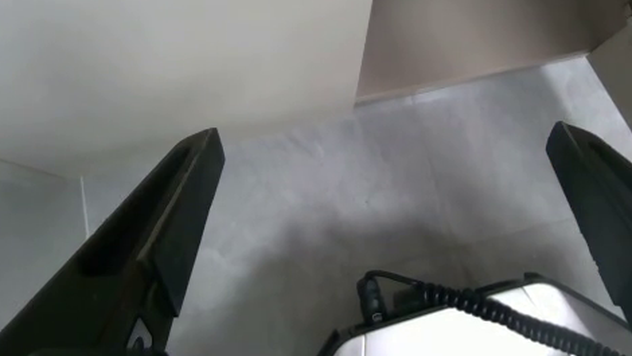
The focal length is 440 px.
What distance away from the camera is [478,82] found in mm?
719

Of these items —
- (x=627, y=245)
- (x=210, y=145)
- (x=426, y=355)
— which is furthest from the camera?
(x=426, y=355)

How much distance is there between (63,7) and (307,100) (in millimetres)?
283

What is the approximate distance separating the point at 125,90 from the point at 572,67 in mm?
709

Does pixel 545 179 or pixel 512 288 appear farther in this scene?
pixel 545 179

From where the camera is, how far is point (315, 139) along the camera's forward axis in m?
0.709

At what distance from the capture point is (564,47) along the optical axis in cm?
59.7

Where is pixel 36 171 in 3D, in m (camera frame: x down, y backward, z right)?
(-0.008, -0.487, -0.292)

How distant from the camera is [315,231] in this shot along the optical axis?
26.96 inches

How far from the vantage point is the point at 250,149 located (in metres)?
0.709

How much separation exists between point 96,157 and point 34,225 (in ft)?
0.534

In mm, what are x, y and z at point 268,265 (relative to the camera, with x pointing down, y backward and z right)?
(131, -677, -70)

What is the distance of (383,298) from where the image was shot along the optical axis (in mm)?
489

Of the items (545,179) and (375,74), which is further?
(545,179)

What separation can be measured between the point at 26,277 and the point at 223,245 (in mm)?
242

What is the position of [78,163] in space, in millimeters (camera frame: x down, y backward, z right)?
(-17, -497, -255)

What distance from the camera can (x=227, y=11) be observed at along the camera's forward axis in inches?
11.55

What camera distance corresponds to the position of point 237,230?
0.688 metres

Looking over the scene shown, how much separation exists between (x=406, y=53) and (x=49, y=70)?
1.420 ft

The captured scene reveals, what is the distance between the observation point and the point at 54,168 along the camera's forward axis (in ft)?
1.605

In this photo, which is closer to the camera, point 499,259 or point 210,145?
point 210,145

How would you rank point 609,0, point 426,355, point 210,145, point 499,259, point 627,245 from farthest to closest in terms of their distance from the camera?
point 499,259 > point 609,0 > point 426,355 > point 210,145 > point 627,245

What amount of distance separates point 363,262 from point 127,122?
0.396 m
